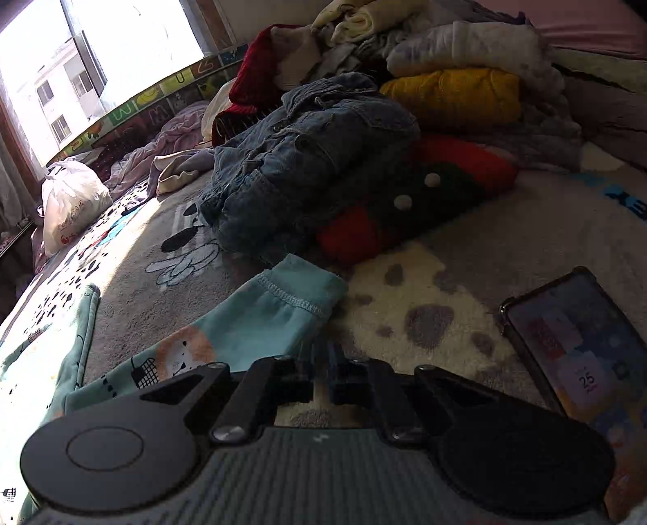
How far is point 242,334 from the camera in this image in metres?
0.184

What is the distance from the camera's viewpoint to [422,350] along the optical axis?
0.487ft

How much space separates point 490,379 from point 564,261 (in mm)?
100

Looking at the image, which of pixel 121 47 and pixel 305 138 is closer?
pixel 305 138

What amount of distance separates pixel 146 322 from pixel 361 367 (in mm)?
249

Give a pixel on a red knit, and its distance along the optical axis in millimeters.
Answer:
[249,71], 378 millimeters

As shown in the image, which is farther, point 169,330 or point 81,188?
point 81,188

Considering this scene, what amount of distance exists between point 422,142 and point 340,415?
0.249 meters

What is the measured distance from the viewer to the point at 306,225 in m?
0.246

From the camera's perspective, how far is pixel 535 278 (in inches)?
6.02

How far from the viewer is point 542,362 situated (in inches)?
4.42

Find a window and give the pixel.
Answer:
(77,58)

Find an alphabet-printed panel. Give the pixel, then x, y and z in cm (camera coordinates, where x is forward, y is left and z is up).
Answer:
[158,104], at (130.3, 87.9, 86.2)

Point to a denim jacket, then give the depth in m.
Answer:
(305, 157), 0.232 m

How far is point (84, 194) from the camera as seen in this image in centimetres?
86.8

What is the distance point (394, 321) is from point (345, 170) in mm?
134

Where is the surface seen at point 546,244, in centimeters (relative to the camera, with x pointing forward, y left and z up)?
(16.9, -15.3, 1.4)

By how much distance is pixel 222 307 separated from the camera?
20.7cm

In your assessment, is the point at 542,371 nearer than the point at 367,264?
Yes

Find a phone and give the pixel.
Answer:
(580, 345)

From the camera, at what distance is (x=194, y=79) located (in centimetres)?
129.9

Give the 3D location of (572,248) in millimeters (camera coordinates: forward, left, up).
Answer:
(157, -170, 12)

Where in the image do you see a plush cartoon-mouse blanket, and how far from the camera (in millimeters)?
(465, 259), 187 millimeters
